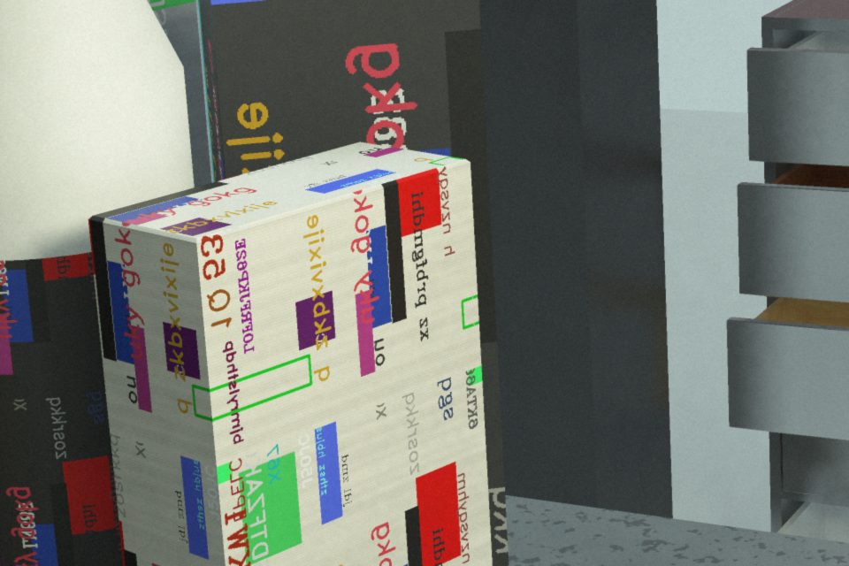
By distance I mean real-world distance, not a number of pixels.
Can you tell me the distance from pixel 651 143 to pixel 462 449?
1.82 meters

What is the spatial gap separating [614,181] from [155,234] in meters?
1.81

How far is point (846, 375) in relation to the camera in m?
2.44

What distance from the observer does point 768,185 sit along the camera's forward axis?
247.4 cm

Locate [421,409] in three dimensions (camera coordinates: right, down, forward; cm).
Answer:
(-0.1, 3.1, 56.8)

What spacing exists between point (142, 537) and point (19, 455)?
0.04 m

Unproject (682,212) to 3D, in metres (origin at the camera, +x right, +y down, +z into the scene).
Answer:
(0.506, -0.138, 4.559)

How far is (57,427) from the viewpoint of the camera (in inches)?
22.28

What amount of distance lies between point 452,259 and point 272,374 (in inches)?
2.43

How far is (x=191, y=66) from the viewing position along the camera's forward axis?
0.73 meters

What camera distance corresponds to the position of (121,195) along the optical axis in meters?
0.56

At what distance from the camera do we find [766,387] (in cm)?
248.9

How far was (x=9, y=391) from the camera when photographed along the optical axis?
22.19 inches

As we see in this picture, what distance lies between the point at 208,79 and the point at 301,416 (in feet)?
0.50

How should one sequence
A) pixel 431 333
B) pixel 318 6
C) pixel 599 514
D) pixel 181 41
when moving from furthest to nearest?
pixel 599 514, pixel 181 41, pixel 318 6, pixel 431 333

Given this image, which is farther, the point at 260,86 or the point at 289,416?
the point at 260,86

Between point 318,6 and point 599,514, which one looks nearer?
point 318,6

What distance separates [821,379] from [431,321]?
76.34 inches

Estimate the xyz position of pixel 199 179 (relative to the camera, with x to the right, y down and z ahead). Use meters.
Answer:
(-0.072, -0.033, 0.739)

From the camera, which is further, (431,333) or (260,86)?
(260,86)

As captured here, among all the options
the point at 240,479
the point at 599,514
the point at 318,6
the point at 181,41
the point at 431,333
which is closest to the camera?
the point at 240,479

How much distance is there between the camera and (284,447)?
537 millimetres

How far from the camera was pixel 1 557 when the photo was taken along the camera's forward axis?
0.58 meters
